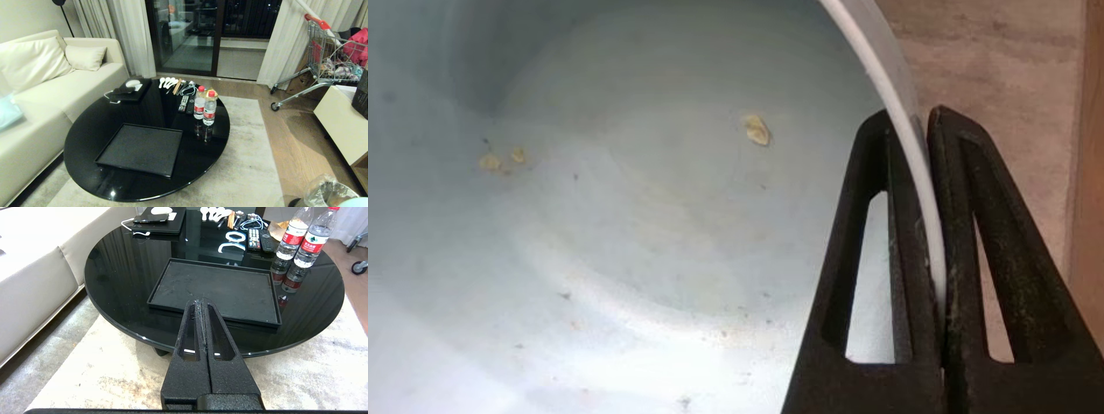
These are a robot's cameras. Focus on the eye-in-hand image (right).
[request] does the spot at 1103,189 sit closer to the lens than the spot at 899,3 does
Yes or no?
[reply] yes
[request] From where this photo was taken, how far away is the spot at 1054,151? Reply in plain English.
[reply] Close to 41.5 in.
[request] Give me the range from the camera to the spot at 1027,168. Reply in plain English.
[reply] It's about 40.7 in away.
